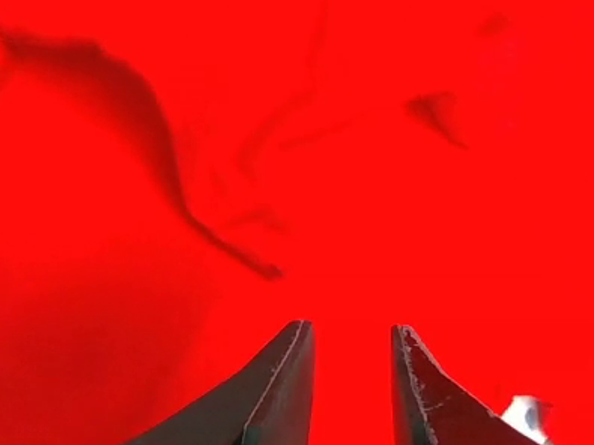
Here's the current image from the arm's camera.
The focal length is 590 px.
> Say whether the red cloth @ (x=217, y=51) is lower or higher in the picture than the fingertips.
The red cloth @ (x=217, y=51) is higher in the picture.
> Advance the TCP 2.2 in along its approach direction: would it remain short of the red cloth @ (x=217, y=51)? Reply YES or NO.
YES.
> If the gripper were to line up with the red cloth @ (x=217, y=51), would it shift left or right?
To center on the red cloth @ (x=217, y=51), the arm must translate left.
